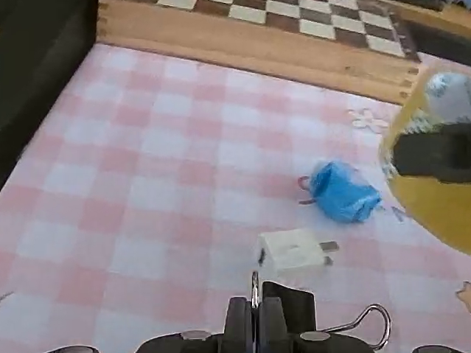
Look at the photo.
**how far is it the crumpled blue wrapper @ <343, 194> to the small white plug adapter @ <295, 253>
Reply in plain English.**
About 7.1 centimeters, straight-line.

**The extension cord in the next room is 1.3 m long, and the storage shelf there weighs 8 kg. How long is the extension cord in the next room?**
1.3 m

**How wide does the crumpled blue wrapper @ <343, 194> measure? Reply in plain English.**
The crumpled blue wrapper @ <343, 194>: about 4.6 centimeters.

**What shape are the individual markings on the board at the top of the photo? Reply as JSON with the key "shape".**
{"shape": "square"}

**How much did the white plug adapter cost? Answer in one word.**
Unknown

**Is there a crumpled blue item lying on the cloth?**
Yes, there is.

